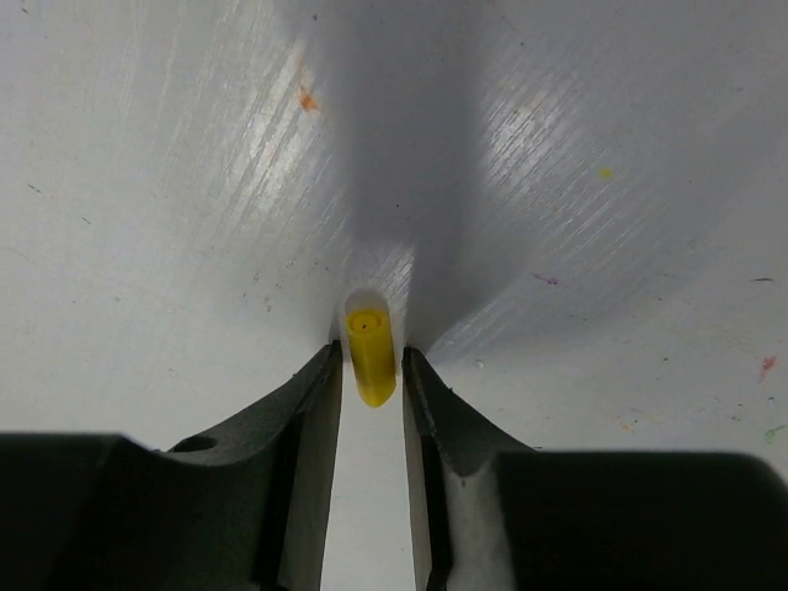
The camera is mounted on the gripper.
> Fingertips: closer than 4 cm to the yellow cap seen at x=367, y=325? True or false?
True.
